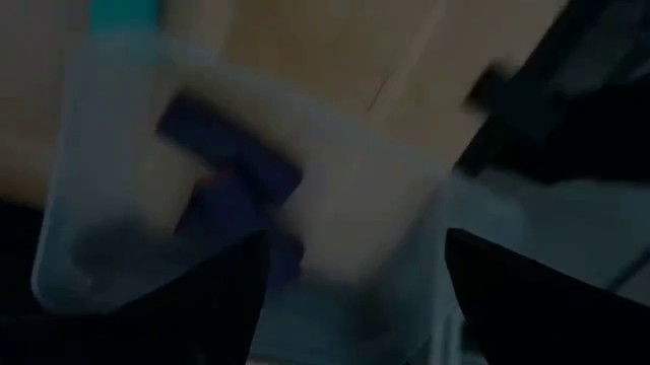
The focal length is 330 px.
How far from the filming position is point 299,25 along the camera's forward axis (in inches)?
6.22

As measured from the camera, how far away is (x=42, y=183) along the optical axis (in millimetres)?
177

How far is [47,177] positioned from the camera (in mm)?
177

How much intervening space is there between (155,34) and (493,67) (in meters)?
0.17

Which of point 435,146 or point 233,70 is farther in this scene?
point 435,146

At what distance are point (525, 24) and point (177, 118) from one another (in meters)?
0.19

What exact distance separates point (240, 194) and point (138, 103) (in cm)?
6.8

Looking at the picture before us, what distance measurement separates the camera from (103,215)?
0.19 metres

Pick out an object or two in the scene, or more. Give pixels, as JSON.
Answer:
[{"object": "clear plastic tray", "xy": [103, 258]}]

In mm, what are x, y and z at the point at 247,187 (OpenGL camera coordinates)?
(-43, -1, -179)

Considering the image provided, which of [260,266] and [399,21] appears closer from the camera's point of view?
[260,266]

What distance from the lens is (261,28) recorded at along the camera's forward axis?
15.6cm

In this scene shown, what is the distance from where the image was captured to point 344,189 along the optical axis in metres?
0.21

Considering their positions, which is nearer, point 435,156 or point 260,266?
point 260,266

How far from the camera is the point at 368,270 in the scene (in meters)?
0.24

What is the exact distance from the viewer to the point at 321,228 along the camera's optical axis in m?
0.22

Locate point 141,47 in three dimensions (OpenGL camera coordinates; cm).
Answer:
(-8.5, 6.4, -15.0)

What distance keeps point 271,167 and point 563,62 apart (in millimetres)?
177
